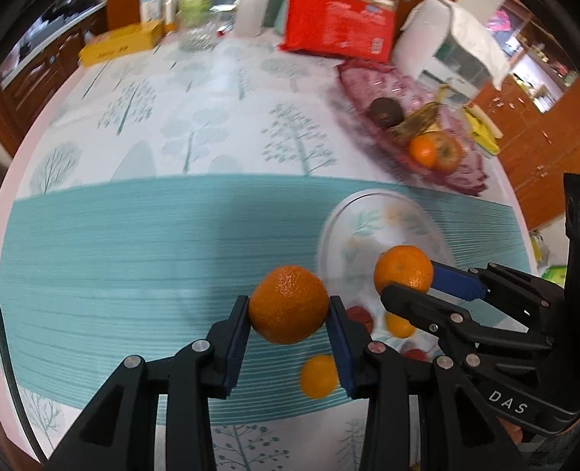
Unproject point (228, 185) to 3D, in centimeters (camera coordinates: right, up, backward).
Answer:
(-6.0, 4.9, -22.0)

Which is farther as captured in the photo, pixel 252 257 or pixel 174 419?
pixel 252 257

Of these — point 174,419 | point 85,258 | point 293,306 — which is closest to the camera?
point 174,419

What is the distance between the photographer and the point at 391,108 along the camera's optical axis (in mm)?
261

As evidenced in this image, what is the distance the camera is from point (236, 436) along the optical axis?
5.37 inches

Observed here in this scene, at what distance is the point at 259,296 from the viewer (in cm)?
10.2

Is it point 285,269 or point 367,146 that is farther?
point 367,146

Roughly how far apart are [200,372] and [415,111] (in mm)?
356

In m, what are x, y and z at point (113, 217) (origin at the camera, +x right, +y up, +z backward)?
(-0.169, 0.019, -0.178)

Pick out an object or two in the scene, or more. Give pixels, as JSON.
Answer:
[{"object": "white appliance", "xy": [450, 50]}, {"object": "red snack bag", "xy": [337, 22]}, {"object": "glass", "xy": [196, 35]}, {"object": "yellow box", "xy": [121, 43]}]

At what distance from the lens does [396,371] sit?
0.06 m

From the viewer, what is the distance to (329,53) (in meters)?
0.38

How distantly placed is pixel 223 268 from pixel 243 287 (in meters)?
0.02

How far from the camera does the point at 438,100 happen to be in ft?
0.76

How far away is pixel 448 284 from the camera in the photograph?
0.13 metres

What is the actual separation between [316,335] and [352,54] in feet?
1.77

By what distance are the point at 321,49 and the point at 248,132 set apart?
0.988 ft

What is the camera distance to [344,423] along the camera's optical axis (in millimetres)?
159
